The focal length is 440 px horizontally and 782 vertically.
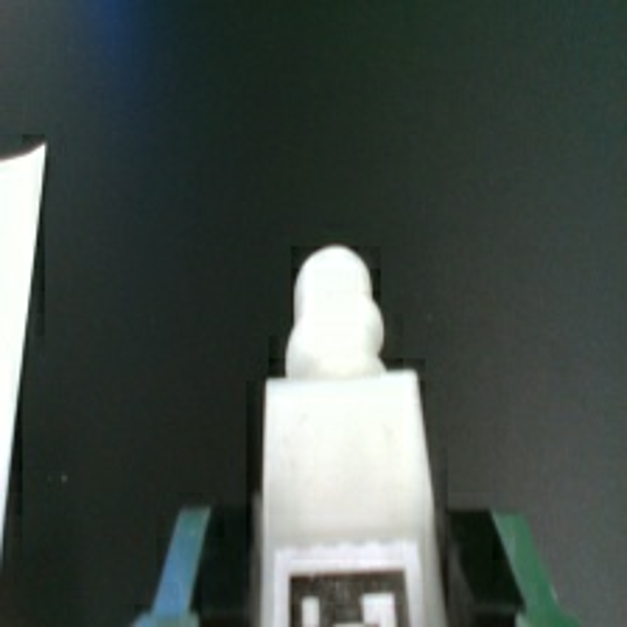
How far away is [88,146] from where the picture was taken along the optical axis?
0.537ft

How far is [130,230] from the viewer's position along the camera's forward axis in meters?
0.147

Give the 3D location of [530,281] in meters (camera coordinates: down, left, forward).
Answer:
(-0.005, -0.066, 0.138)

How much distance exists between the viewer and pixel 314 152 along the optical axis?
16.1 centimetres

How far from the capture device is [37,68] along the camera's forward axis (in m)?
0.183

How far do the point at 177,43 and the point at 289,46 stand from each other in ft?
0.156

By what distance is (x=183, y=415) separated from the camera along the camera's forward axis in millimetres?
122

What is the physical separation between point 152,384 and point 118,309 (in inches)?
0.82

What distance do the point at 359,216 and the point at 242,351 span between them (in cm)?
4.8

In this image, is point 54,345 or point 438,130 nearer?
point 54,345

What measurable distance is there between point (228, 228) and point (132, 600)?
70mm

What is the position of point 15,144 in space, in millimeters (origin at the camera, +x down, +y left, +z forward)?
(-34, 112, 164)

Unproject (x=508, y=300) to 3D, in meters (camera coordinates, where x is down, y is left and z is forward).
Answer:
(-0.001, -0.058, 0.135)

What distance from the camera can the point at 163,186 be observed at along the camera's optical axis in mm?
155

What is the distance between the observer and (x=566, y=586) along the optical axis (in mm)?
104

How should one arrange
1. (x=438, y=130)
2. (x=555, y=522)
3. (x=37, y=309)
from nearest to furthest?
(x=555, y=522) → (x=37, y=309) → (x=438, y=130)

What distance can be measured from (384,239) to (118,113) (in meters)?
0.106

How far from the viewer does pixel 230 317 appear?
13.4 cm

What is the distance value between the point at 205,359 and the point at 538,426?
0.093 m

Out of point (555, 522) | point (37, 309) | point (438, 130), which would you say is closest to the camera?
point (555, 522)

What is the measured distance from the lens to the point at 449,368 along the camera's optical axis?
12.7 centimetres

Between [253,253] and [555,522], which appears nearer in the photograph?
[555,522]

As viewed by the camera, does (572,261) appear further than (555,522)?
Yes
